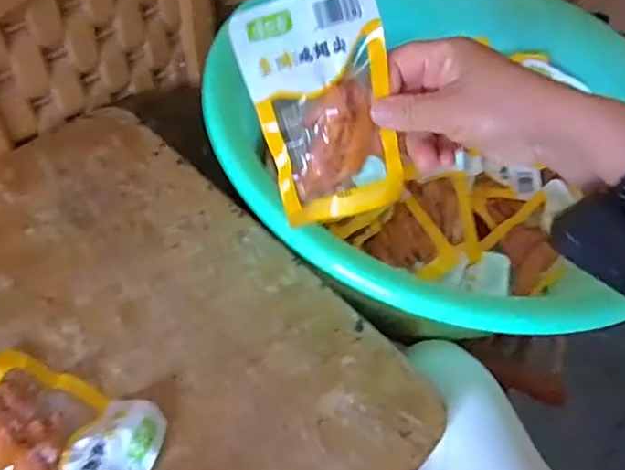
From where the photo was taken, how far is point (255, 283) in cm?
47.9

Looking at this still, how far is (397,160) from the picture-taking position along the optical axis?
0.371 meters

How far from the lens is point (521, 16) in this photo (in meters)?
0.668

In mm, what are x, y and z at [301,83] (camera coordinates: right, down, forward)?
(-7, -88, 335)

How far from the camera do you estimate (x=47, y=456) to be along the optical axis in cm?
38.1

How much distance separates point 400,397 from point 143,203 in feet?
0.880

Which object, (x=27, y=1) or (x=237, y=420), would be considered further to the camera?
(x=27, y=1)

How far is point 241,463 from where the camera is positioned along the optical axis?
0.401m

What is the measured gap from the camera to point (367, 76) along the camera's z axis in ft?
1.108

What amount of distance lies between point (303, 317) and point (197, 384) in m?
0.093

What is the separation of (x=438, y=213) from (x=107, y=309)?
0.313 m

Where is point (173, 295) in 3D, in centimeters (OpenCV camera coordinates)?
(-11.0, 4.7, 46.7)

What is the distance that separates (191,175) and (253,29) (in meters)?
0.244

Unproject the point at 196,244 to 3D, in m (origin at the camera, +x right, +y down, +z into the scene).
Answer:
(-0.097, 0.007, 0.496)

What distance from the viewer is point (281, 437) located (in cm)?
41.3

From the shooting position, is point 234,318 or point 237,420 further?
point 234,318

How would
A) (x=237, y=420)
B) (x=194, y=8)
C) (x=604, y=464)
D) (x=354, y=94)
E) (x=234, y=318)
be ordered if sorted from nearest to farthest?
(x=354, y=94) < (x=237, y=420) < (x=234, y=318) < (x=194, y=8) < (x=604, y=464)

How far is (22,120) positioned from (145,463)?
333 millimetres

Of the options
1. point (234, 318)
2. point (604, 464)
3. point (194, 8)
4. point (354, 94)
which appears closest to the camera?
point (354, 94)

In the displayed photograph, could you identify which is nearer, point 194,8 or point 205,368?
point 205,368

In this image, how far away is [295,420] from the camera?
42.1 cm

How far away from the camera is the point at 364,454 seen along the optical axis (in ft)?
1.351

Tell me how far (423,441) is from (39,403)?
0.260 meters
